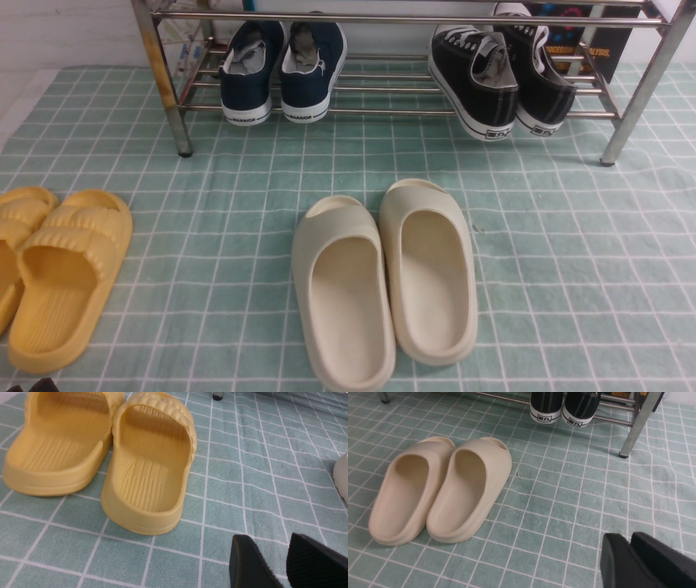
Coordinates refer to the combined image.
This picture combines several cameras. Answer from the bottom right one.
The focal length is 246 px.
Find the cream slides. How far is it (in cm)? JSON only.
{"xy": [437, 486], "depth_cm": 45.8}
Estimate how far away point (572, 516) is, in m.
0.47
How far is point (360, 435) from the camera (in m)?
0.60
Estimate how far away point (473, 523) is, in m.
0.43
